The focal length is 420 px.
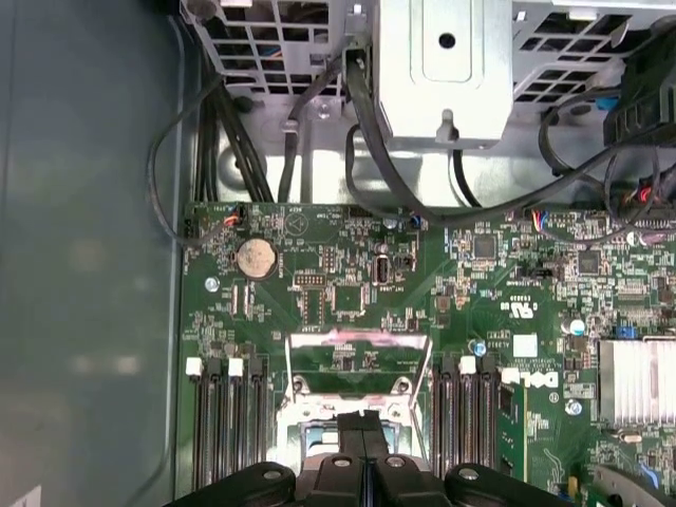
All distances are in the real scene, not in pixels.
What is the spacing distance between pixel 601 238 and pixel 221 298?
8.23 inches

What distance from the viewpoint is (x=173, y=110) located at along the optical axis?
21.3 centimetres

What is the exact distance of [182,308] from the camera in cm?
22.2

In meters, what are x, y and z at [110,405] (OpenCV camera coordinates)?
(-0.084, 0.055, 0.156)

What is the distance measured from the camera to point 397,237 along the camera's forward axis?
22.7cm

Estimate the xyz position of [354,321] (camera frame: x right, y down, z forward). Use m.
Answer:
(0.010, 0.034, 0.224)

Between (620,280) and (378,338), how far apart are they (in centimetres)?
13.8

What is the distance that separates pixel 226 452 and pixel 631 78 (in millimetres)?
260

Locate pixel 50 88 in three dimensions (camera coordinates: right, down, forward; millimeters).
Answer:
(-84, -50, 122)

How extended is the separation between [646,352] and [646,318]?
2.0 cm

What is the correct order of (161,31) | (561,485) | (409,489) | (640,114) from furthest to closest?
1. (561,485)
2. (161,31)
3. (640,114)
4. (409,489)

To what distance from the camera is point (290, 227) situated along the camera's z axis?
0.226 meters

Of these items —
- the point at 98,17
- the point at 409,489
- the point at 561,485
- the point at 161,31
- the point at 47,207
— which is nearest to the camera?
the point at 409,489

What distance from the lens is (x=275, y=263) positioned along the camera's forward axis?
22.1 centimetres

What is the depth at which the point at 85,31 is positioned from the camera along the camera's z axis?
138 mm

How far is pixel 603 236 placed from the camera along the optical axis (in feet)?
0.752

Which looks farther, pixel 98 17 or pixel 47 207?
pixel 98 17

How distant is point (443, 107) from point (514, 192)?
0.118 metres

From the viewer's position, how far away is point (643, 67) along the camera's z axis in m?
0.175

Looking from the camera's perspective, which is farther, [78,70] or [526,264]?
[526,264]

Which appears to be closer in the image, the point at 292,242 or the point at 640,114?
the point at 640,114

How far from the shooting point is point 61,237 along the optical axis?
127 mm

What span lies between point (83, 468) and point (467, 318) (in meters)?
0.182
